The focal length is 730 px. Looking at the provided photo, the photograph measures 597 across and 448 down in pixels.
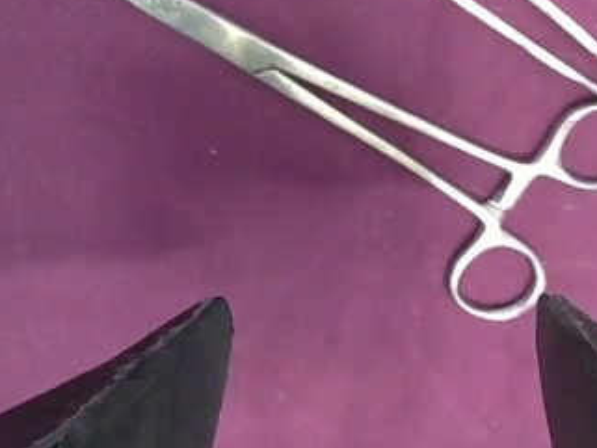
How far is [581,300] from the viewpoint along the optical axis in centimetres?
19.8

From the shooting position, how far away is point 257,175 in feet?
0.545

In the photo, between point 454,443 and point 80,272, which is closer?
point 80,272

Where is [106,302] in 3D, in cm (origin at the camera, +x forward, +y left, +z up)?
(17.9, 4.3, -1.8)

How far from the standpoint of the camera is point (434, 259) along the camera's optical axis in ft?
0.605

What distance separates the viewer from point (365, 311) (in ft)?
0.622

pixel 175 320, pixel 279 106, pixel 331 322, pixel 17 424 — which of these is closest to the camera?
pixel 17 424

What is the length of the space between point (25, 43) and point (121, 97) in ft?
0.065

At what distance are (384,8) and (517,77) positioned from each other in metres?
0.036

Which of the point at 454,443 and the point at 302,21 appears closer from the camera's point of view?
the point at 302,21

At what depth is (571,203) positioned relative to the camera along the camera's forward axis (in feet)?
0.592

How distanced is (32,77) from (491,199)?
105 mm

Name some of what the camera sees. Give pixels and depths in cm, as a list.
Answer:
- tweezers (566,19): 15.4 cm
- forceps (376,116): 16.2 cm

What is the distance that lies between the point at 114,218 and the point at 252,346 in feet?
0.161

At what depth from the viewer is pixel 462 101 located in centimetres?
16.2

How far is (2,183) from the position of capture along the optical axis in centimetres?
16.1

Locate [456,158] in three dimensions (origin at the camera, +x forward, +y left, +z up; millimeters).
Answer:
(170, -38, 16)

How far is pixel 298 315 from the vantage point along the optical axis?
0.188 m
